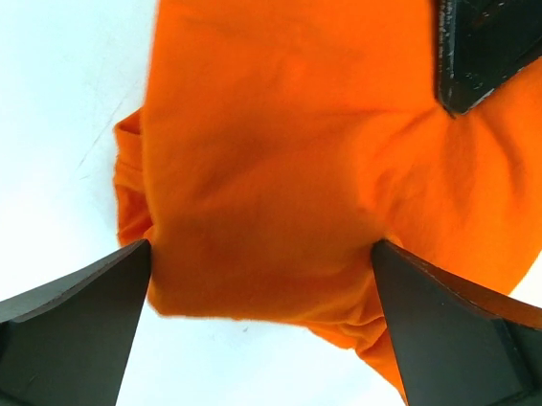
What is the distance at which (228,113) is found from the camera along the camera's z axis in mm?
138

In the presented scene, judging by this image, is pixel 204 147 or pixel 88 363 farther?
pixel 204 147

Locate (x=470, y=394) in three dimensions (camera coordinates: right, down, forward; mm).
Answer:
(43, 41, 80)

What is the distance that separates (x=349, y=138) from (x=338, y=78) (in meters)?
0.023

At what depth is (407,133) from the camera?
0.148m

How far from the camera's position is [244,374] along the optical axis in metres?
0.244

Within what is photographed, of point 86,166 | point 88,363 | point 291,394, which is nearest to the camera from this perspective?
point 88,363

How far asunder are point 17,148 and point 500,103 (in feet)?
0.836

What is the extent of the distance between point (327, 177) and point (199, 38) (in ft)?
0.229

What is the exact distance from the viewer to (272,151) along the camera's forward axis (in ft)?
0.459

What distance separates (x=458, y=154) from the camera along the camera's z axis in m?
0.153

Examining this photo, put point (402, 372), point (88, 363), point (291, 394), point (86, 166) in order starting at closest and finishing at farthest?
point (88, 363)
point (402, 372)
point (86, 166)
point (291, 394)

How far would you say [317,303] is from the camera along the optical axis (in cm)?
14.7

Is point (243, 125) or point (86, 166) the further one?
point (86, 166)

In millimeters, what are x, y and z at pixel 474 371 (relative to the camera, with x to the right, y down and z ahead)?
(43, 35, 79)

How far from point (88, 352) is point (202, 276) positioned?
0.051 meters

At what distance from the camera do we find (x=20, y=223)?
0.775ft

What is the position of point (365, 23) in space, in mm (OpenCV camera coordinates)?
(35, -67, 141)

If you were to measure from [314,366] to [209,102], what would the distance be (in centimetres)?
17.6

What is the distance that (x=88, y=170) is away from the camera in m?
0.219

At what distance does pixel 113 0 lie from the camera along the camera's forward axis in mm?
189

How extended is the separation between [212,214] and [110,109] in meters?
0.111
